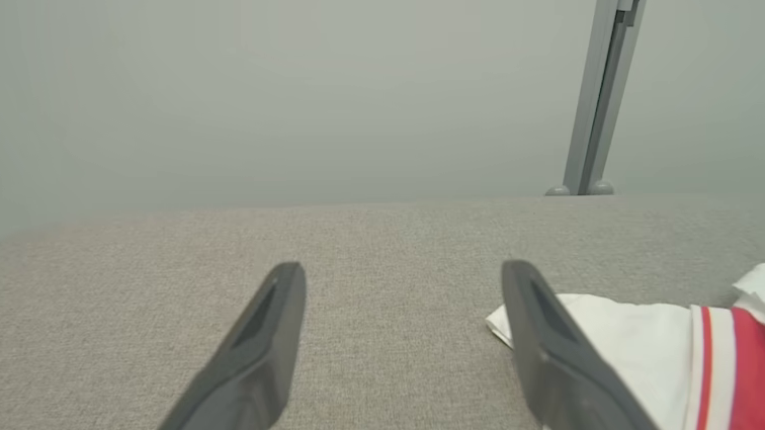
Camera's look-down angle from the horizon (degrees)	27
